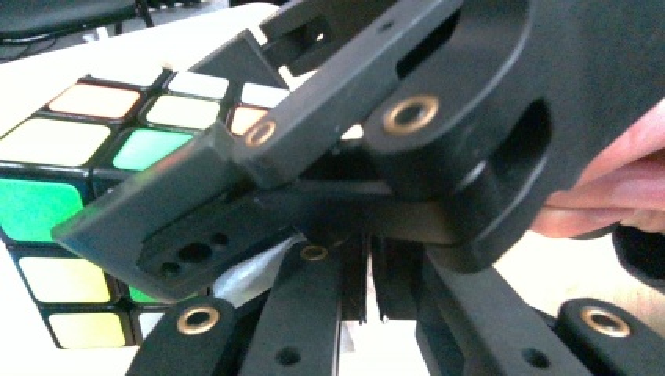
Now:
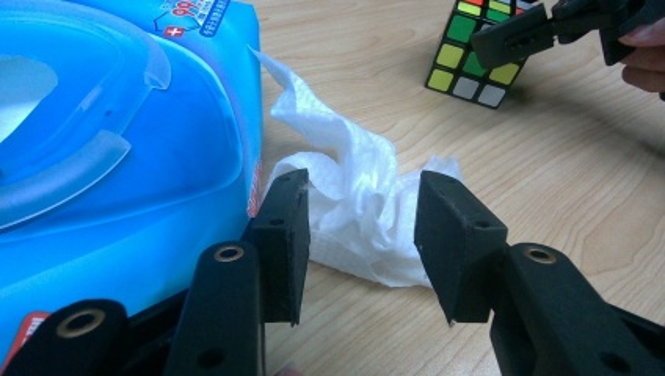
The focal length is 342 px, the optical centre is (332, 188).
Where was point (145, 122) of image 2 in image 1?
out of view
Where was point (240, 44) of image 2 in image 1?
out of view
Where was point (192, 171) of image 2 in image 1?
out of view
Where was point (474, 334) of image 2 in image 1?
out of view
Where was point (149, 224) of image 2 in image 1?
out of view
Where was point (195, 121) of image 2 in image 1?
out of view
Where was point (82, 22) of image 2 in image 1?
out of view
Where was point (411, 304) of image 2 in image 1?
out of view
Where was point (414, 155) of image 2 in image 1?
out of view
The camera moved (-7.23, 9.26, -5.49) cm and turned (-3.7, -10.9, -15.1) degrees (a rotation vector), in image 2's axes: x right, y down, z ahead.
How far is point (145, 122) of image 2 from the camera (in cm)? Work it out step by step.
Same point in image 1: out of view, so can't triangulate
Depth by eye ≈ 9.7 cm
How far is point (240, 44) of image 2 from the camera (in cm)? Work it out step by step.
Same point in image 1: out of view, so can't triangulate
Depth by eye ≈ 14.0 cm
